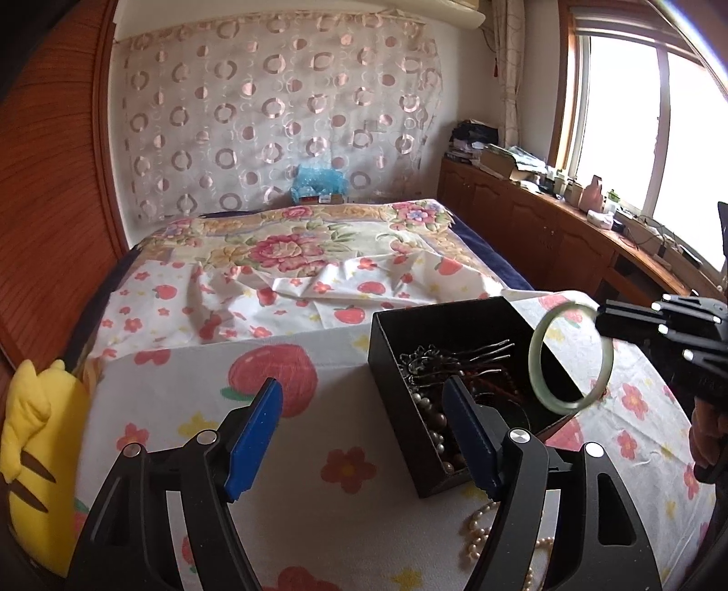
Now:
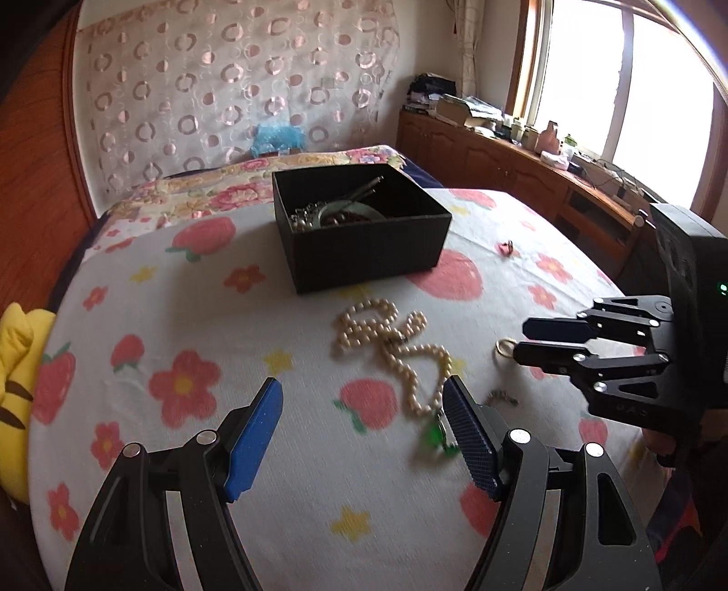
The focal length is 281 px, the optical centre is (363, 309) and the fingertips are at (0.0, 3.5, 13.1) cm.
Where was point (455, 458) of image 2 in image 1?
out of view
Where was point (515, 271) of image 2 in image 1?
[608, 419]
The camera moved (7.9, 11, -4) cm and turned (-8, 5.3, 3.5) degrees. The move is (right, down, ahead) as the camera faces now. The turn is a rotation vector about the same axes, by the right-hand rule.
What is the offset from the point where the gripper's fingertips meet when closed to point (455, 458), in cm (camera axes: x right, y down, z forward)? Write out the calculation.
Match in image 1: out of view, so can't triangulate
Depth: about 13.4 cm
Right of the camera: about 5.1 cm
Down from the camera: about 8.3 cm
Offset = (right, down, depth) - fingertips = (5.1, 8.3, 13.4) - (0.0, 3.5, 13.1) = (5.1, 4.8, 0.3) cm
Between the fingers? no
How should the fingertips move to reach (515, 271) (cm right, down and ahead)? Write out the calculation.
Match in image 1: (608, 419)
Lens distortion: too large to triangulate
Depth: about 26.2 cm
Right of the camera: about 15.9 cm
Down from the camera: about -4.0 cm
Offset = (right, down, depth) - fingertips = (15.9, -4.0, 26.2) - (0.0, 3.5, 13.1) = (15.9, -7.5, 13.1) cm
Between the fingers? no
